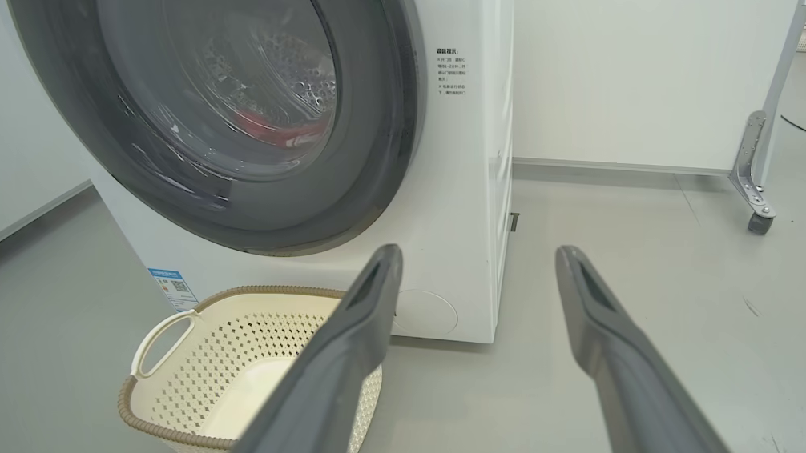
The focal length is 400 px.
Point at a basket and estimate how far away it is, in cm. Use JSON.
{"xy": [191, 402], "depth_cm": 51.3}
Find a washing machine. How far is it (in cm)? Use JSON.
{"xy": [272, 66], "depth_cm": 47.5}
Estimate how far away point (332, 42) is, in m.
0.36
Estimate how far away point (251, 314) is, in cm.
58.0
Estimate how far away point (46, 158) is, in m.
0.96
